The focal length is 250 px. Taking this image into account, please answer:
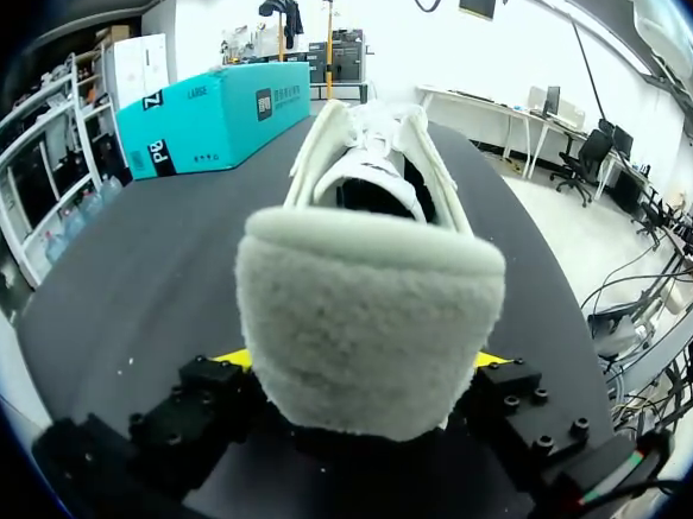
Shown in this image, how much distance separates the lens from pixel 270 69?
1.125 feet

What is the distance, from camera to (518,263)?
187 millimetres

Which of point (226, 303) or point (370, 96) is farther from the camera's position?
point (370, 96)

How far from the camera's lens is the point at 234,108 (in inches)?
11.44

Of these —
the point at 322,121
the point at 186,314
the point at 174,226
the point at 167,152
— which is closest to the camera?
the point at 322,121

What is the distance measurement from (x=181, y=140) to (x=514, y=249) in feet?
1.53

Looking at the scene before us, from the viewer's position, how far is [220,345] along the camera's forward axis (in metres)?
0.14

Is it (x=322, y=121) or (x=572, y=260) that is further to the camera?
(x=572, y=260)

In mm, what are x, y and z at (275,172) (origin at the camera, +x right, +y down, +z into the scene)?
(-96, -115, 312)

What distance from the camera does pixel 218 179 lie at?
30.8 cm

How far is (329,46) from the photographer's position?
1743 mm

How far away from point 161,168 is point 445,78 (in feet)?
9.95

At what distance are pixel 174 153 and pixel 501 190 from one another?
0.51m

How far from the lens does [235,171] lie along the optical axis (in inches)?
12.78

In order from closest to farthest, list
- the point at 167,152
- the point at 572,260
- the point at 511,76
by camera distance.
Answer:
the point at 167,152, the point at 572,260, the point at 511,76

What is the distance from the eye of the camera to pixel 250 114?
0.33m

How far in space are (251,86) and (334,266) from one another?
409mm

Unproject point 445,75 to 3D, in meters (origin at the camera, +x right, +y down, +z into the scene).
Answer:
(1.108, -2.129, 2.140)

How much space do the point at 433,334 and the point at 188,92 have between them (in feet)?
1.31

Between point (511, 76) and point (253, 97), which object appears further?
point (511, 76)

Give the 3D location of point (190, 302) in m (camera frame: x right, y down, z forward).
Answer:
(-0.116, 0.032, 0.158)

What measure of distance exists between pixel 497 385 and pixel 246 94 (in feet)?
1.43

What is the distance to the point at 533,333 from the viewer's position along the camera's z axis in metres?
0.14
